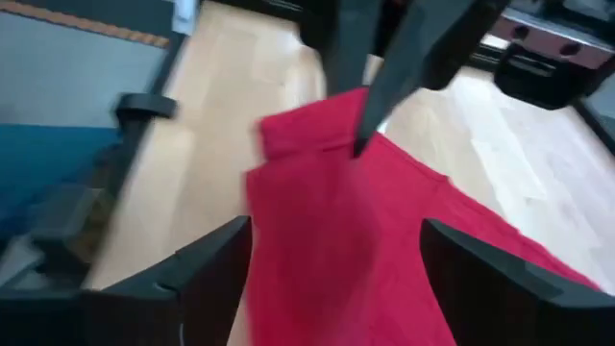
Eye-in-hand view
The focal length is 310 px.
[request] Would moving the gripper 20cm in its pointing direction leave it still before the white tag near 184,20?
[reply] Yes.
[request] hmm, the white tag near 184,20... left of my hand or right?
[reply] Left.
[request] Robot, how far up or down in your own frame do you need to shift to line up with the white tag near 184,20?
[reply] Up 10.2cm.
